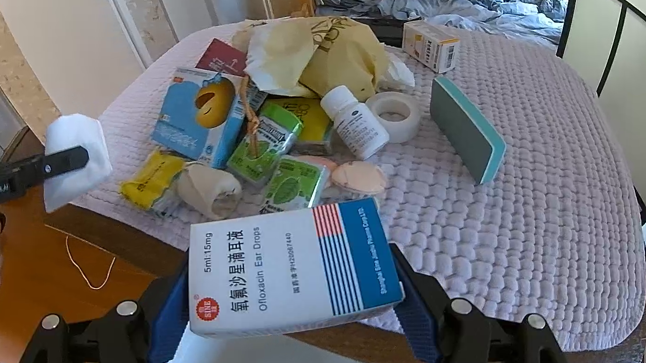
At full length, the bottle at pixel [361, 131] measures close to 0.061 m.
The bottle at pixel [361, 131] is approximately 0.032 m in width.
